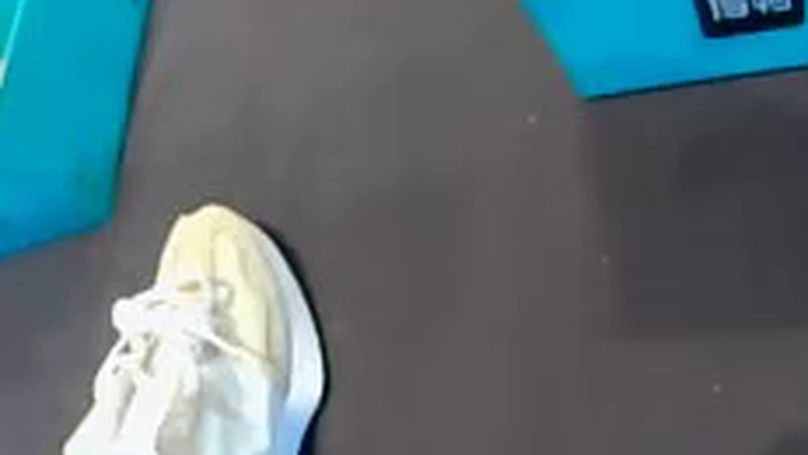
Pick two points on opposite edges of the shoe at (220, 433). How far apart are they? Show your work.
Physical size: about 12.9 cm
Opposite edges: (83, 425), (303, 438)
Size in the image = sqrt((303 - 83)^2 + (438 - 425)^2) = 220 px
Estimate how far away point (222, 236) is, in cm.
46.0
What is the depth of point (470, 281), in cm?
41.8
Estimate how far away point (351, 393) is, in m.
0.442
